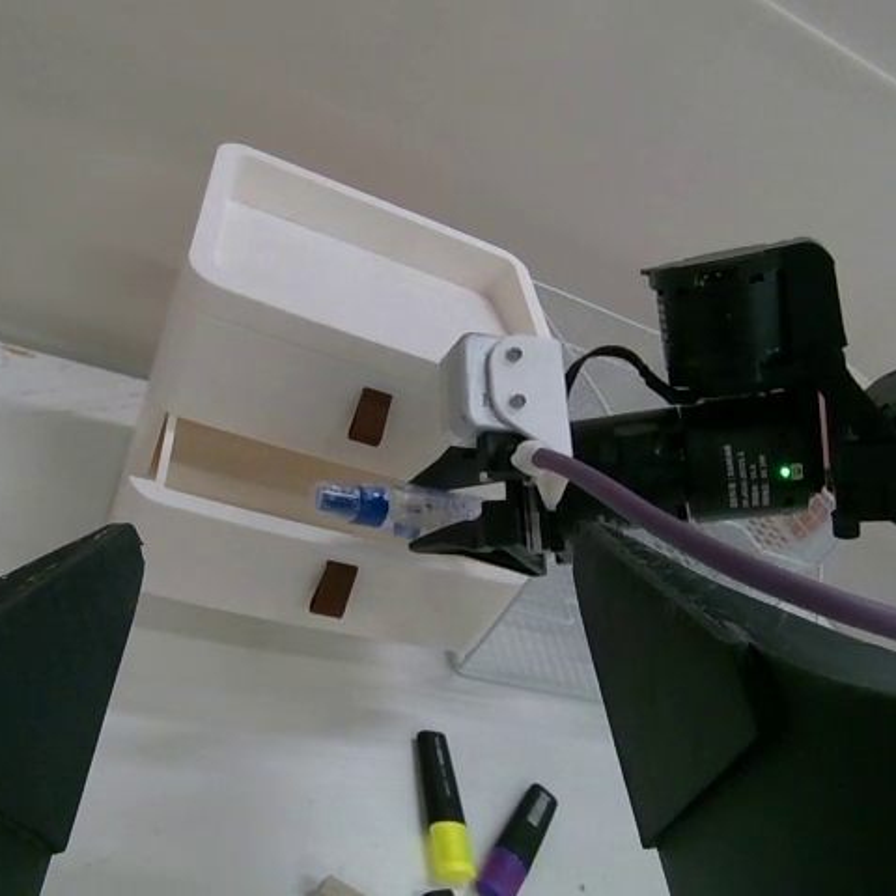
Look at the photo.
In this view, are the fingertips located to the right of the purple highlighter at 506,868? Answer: no
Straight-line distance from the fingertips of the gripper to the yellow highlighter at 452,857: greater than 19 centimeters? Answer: yes
